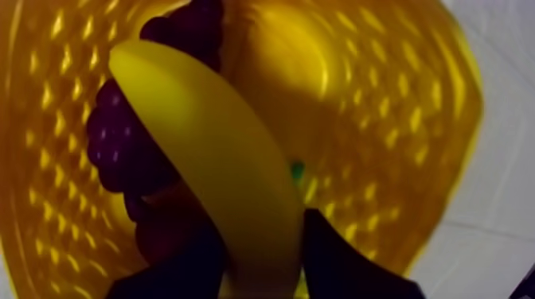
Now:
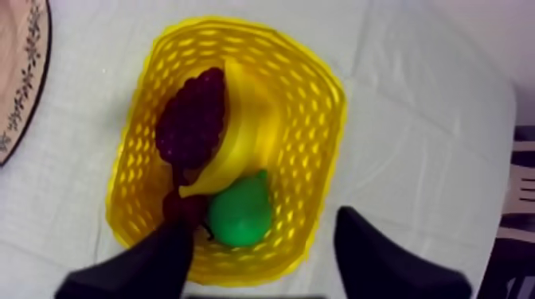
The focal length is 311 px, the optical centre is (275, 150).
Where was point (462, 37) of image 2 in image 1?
out of view
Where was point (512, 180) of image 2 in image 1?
out of view
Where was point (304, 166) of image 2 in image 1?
[368, 195]
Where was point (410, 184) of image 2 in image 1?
[496, 176]
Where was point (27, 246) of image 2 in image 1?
out of view
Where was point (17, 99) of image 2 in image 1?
out of view
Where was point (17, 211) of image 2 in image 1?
out of view
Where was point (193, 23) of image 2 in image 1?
out of view
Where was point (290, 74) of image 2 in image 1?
[365, 16]
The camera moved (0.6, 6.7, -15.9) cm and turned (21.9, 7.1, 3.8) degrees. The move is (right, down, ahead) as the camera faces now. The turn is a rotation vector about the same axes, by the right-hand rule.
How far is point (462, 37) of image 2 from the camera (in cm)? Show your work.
In image 1: out of view, so can't triangulate
Depth by eye ~ 47.2 cm
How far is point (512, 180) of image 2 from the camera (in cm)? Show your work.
In image 1: out of view, so can't triangulate
Depth by eye ~ 95.9 cm
